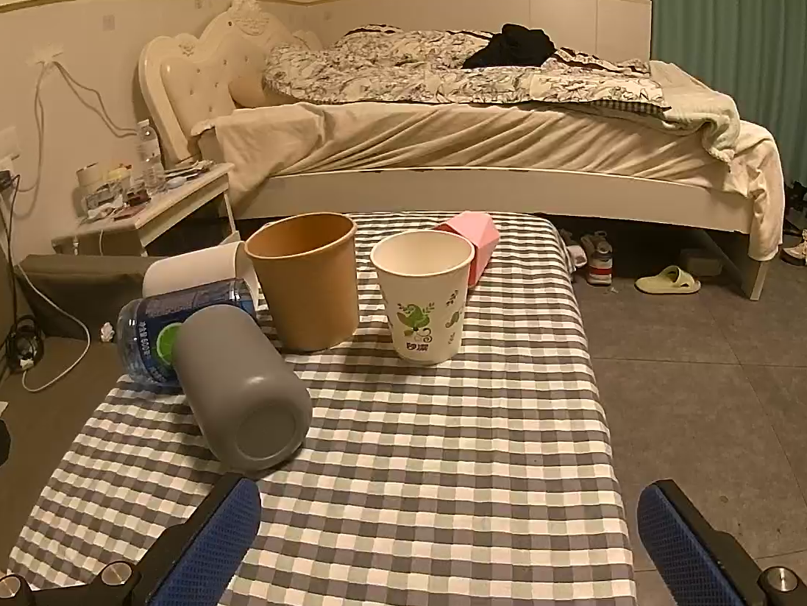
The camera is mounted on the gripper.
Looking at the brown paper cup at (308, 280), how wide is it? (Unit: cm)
7 centimetres.

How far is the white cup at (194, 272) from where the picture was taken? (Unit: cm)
34 centimetres.

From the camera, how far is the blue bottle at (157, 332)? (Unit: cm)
28 centimetres.

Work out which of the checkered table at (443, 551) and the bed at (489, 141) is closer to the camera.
The checkered table.

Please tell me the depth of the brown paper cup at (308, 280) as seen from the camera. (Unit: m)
0.31 metres.

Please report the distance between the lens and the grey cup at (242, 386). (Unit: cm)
23 centimetres.

